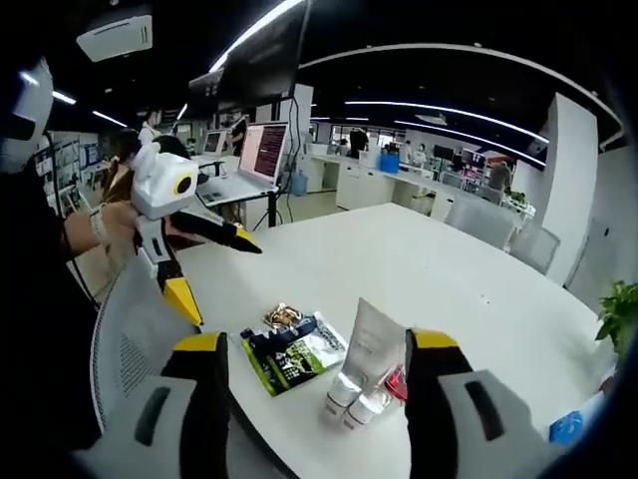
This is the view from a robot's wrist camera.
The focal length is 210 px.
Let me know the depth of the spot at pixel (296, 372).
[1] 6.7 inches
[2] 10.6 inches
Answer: 2
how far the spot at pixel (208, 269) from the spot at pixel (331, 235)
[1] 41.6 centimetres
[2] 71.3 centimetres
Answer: 1
